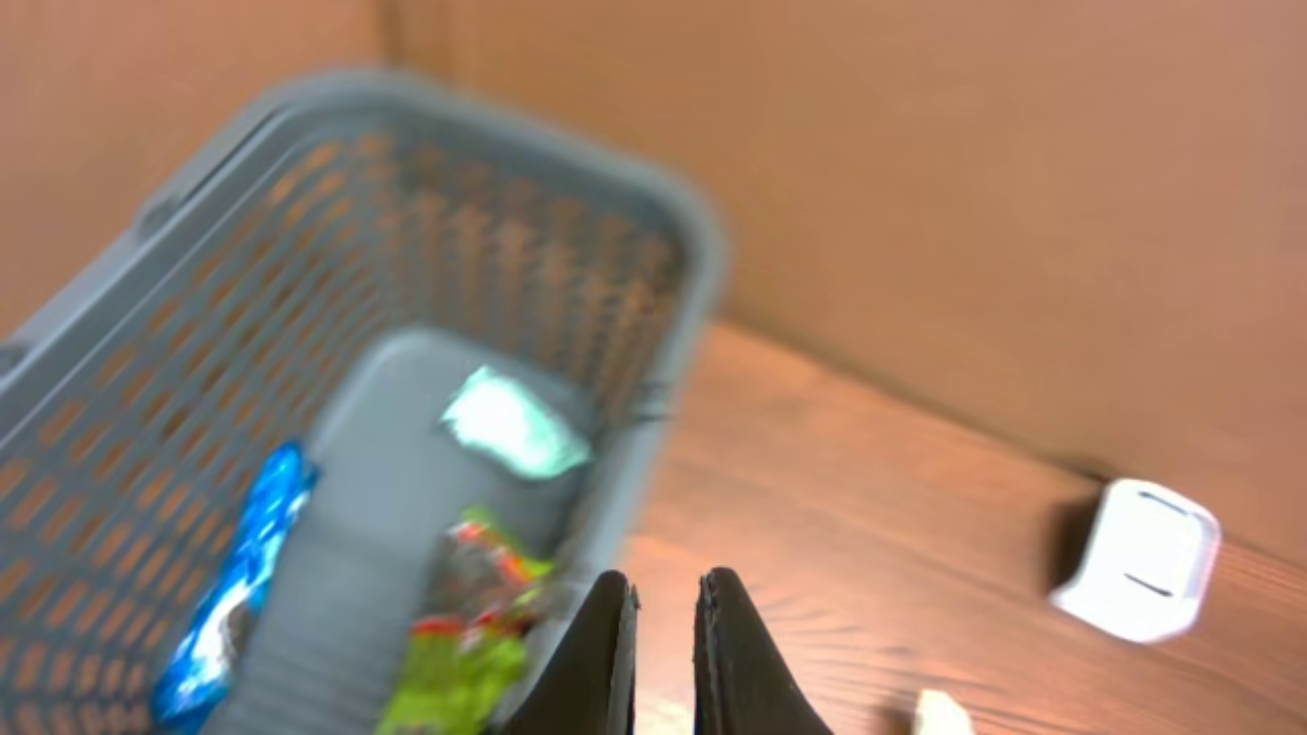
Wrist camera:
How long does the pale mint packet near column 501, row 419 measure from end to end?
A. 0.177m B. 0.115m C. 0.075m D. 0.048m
B.
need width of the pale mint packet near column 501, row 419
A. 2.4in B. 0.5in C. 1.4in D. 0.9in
A.
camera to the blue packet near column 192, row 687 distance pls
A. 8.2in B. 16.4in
B.
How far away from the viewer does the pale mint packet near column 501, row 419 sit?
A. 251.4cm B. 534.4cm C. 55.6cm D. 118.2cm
C.
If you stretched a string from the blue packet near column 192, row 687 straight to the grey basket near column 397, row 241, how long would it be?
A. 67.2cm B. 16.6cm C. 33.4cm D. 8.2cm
C.
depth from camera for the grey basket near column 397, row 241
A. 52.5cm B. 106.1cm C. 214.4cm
A.
